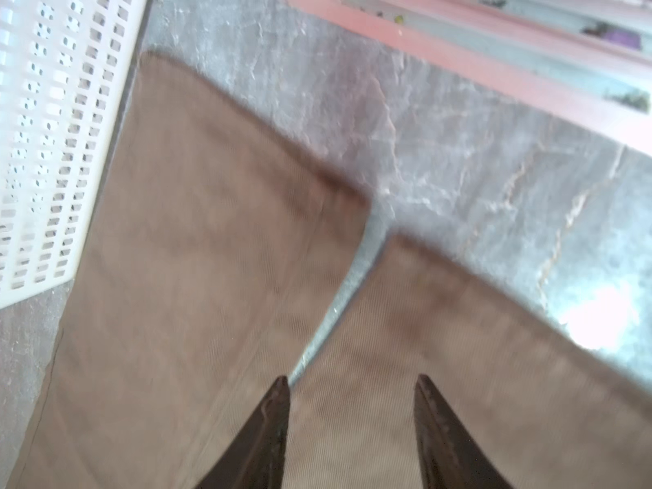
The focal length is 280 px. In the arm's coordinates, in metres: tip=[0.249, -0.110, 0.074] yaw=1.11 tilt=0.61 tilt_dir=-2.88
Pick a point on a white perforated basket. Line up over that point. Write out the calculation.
White perforated basket: at (25, 148)
Spot straight below the gripper: (392, 331)
Offset right in the image ≈ -0.226 m
Offset up in the image ≈ 0.103 m
Image right, in the arm's axes = (cos(yaw), sin(yaw)) = (cos(1.11), sin(1.11)) = (0.445, 0.896)
Image up, in the arm's axes = (-sin(yaw), cos(yaw)) = (-0.896, 0.445)
Move = offset right × image right + offset up × image up = -0.226 × (0.445, 0.896) + 0.103 × (-0.896, 0.445) = (-0.193, -0.157) m
Goal = tip + move = (0.249, -0.110) + (-0.193, -0.157) = (0.056, -0.267) m
Distance to move = √((-0.193)² + (-0.157)²) = 0.249 m
Lined up to begin with (within 0.02 m)? 0.249 ≥ 0.02, so no
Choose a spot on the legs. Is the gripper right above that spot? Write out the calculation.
Legs: at (292, 285)
Spot straight below the gripper: (392, 331)
Offset right in the image ≈ -0.064 m
Offset up in the image ≈ 0.019 m
Image right, in the arm's axes = (cos(yaw), sin(yaw)) = (cos(1.11), sin(1.11)) = (0.445, 0.896)
Image up, in the arm's axes = (-sin(yaw), cos(yaw)) = (-0.896, 0.445)
Move = offset right × image right + offset up × image up = -0.064 × (0.445, 0.896) + 0.019 × (-0.896, 0.445) = (-0.046, -0.049) m
Goal = tip + move = (0.249, -0.110) + (-0.046, -0.049) = (0.203, -0.159) m
Distance to move = √((-0.046)² + (-0.049)²) = 0.067 m
Lined up (within 0.02 m)? 0.067 ≥ 0.02, so no
